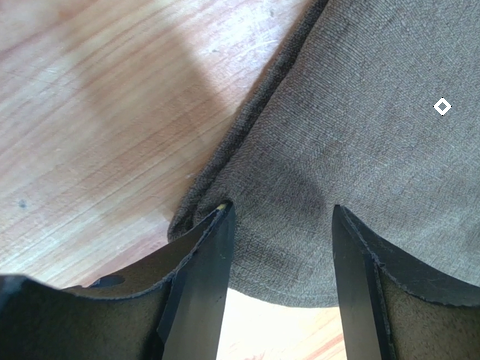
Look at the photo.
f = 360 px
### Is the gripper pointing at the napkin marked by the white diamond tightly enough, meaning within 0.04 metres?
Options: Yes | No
No

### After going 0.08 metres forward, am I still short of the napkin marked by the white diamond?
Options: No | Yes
No

